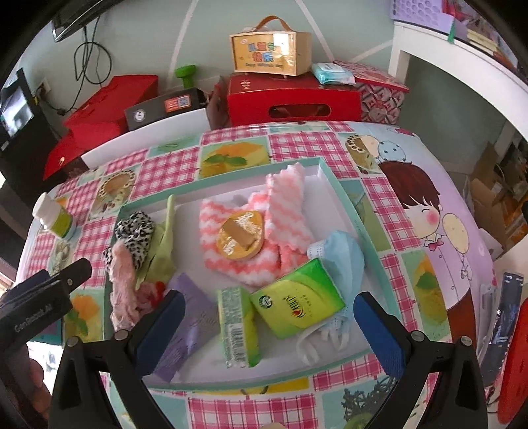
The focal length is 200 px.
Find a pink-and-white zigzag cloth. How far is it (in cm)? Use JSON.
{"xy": [288, 237], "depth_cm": 18.1}
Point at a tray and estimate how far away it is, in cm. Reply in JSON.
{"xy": [204, 371], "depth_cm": 15.3}
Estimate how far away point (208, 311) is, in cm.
16.8
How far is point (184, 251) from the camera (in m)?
0.22
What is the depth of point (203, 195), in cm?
25.8
